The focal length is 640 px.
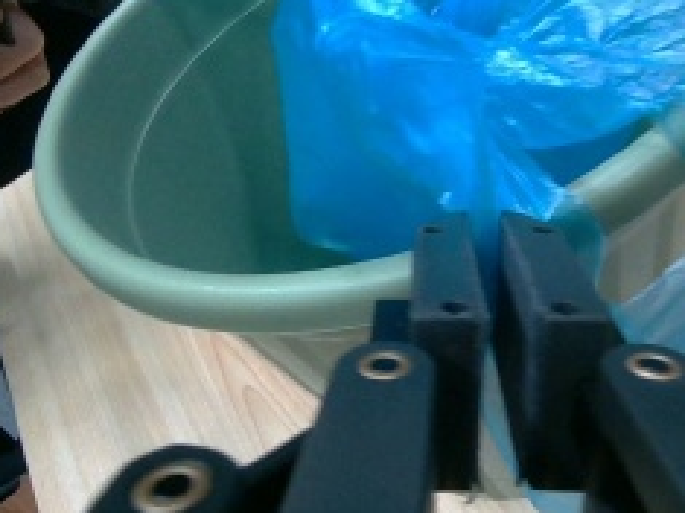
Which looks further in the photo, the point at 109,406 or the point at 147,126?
the point at 109,406

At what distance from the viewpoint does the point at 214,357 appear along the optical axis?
1.287 ft

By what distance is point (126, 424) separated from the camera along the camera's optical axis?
38.6 cm

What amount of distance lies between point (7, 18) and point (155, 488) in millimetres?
302

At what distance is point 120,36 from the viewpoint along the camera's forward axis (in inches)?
9.51

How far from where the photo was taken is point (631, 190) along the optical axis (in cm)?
10.8

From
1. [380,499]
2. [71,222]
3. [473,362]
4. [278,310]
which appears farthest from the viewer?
[71,222]

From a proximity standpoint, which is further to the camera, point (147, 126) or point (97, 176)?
point (147, 126)

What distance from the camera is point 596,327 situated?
0.072 metres

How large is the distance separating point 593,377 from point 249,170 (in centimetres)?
23.1

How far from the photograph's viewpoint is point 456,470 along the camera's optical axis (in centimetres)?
7.8

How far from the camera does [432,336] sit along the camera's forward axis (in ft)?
0.250

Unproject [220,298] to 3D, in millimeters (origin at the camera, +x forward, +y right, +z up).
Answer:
(126, -23, -8)

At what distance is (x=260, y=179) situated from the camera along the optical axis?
288mm

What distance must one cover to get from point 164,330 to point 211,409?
0.077 m

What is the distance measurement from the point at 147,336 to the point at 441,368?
376 mm

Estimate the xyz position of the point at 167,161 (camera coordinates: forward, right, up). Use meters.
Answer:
(0.245, -0.064, 0.036)

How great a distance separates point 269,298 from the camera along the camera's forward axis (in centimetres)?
11.8

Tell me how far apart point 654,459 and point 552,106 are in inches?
3.65

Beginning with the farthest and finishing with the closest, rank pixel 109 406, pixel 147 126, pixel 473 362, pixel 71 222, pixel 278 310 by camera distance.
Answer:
pixel 109 406, pixel 147 126, pixel 71 222, pixel 278 310, pixel 473 362

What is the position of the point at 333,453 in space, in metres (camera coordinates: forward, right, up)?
(0.058, -0.001, -0.018)

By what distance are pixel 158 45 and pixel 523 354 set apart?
217 mm

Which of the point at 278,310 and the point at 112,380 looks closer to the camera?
the point at 278,310
